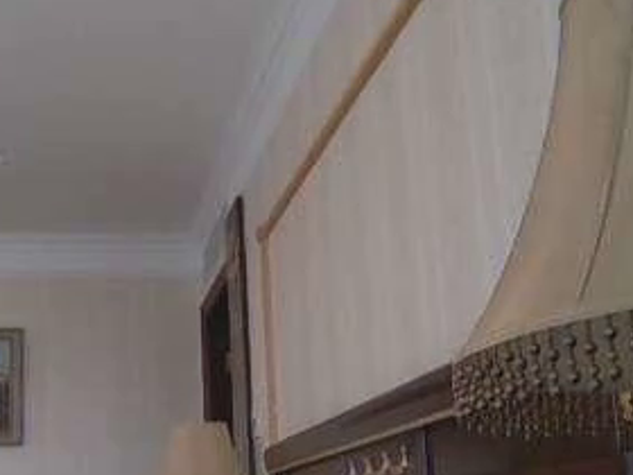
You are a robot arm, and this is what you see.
### Guess how far the spot at (593, 220) is from the lens. Use metres.
About 0.55 m.

### what's the gap in depth from the spot at (471, 175) to the spot at (290, 458)
Use metres.
About 0.87 m.

### For this image, is the spot at (66, 229) less than 8 m away from the camera? (yes/no)
Yes.

### Depth to the spot at (243, 100), please. Use metres.
About 3.27 m.

### checking depth order, the spot at (100, 249) or the spot at (270, 401) nearer the camera?
The spot at (270, 401).

